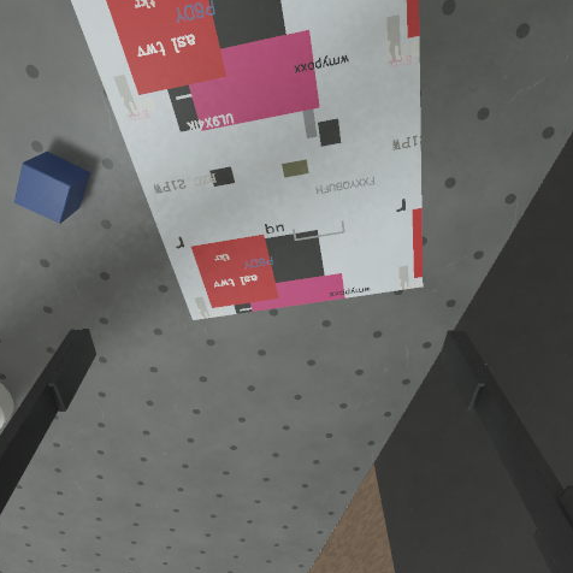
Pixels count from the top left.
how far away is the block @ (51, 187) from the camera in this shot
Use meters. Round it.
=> 0.27 meters.
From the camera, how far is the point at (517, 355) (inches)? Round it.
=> 28 inches.
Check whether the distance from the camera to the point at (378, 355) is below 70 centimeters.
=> Yes.
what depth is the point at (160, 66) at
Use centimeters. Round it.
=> 26 centimeters.
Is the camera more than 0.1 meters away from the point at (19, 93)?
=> Yes.
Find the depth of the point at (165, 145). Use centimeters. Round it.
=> 29 centimeters.
